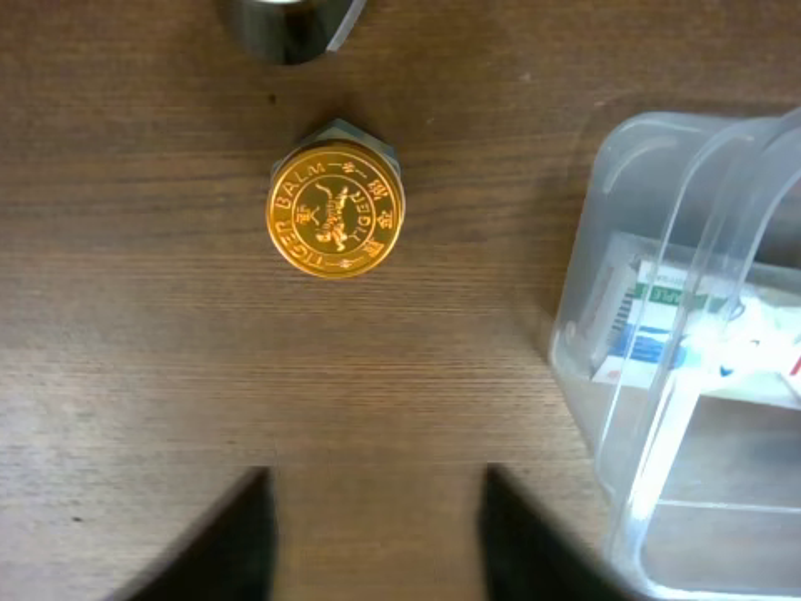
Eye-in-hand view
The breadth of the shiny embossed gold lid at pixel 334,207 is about 38 mm.
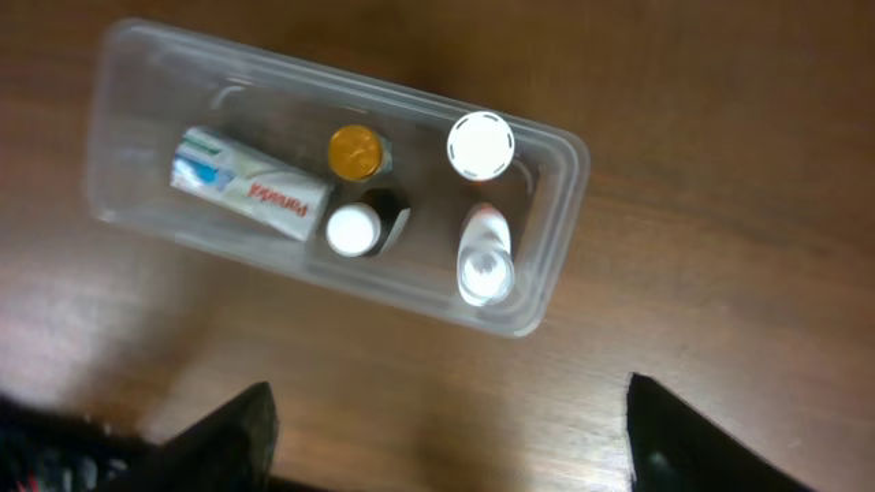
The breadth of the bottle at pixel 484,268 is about 29 mm.
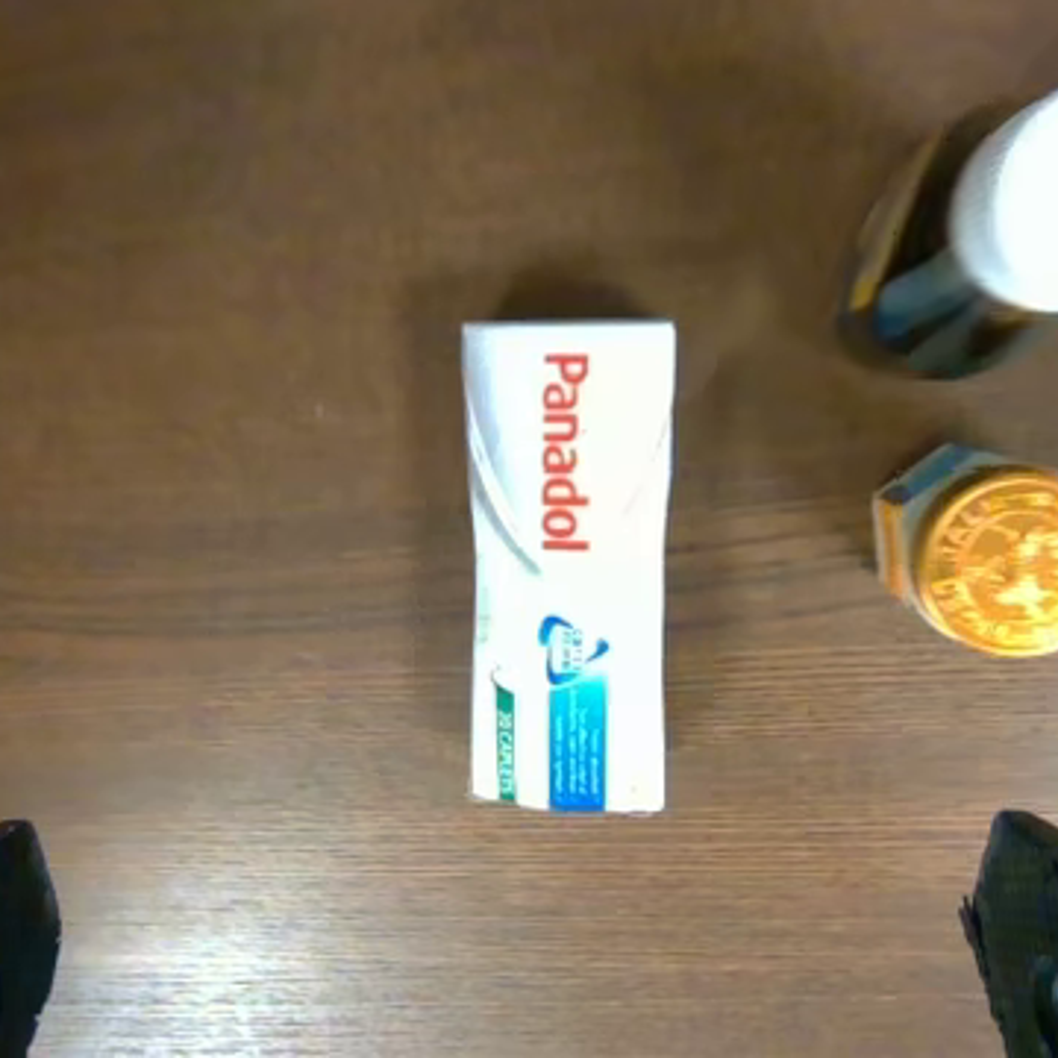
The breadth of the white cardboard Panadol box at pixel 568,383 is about 47 mm.
